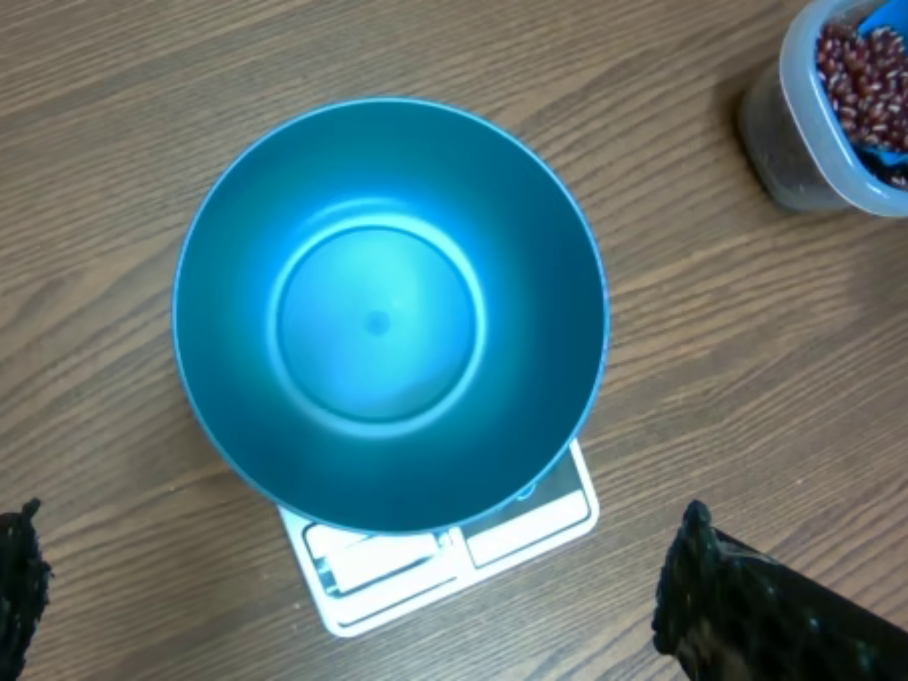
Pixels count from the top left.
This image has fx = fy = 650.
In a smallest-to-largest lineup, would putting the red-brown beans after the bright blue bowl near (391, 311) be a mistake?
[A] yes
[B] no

[A]

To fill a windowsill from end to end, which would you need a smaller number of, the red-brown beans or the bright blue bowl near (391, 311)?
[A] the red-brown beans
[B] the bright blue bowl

[B]

